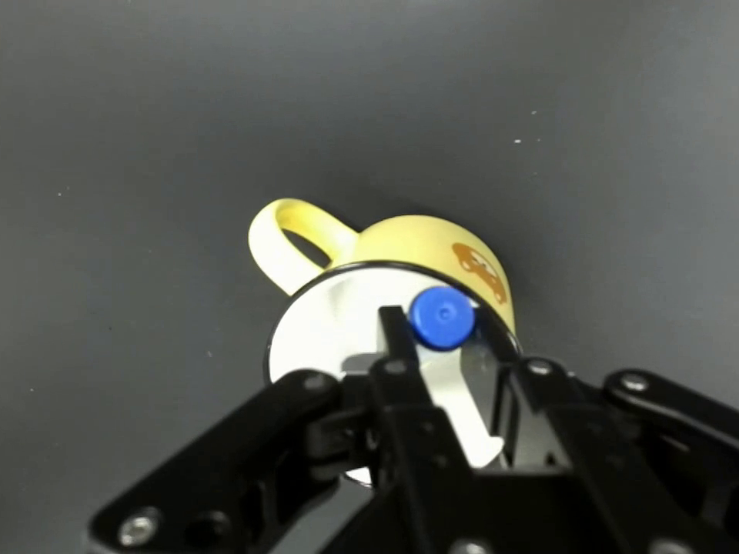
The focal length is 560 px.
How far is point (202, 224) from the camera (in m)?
0.303
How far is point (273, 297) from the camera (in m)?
0.307
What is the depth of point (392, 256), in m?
0.199
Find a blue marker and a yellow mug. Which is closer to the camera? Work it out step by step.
Blue marker: pixel (443, 318), depth: about 16.1 cm
Yellow mug: pixel (414, 240), depth: about 21.9 cm
Compare the depths: 16.1 < 21.9
Answer: blue marker
